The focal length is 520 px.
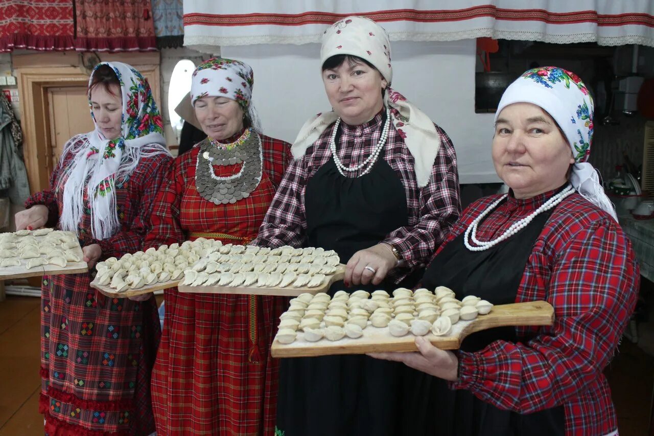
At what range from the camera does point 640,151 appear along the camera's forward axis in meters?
3.75

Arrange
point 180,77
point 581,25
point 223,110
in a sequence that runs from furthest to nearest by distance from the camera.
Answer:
point 180,77, point 581,25, point 223,110

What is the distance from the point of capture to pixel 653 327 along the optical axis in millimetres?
3480

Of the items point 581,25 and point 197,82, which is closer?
point 197,82

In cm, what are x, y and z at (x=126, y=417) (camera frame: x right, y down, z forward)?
(-83, 83, 216)

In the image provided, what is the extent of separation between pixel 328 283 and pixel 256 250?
352mm

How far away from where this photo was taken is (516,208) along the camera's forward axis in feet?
4.20

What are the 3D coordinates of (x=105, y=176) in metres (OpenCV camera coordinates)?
(-0.91, -0.17, 2.13)

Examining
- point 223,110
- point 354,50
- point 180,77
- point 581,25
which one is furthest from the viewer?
point 180,77

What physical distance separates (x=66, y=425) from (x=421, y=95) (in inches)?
92.3

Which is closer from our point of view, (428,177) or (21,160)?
(428,177)

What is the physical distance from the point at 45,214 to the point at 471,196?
2.37 meters

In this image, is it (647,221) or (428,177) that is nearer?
(428,177)

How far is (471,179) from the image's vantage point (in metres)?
2.93

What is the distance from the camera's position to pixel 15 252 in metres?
1.85

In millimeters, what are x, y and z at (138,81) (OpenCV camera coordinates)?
(-807, -585, 2221)

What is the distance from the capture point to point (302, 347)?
103 cm

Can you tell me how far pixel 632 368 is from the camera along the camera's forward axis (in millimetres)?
3266

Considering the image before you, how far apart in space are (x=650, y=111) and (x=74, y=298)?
344cm

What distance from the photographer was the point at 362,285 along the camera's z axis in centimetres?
157

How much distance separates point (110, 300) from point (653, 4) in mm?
3052

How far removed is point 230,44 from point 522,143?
1.98 meters

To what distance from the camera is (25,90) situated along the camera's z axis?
16.0 ft
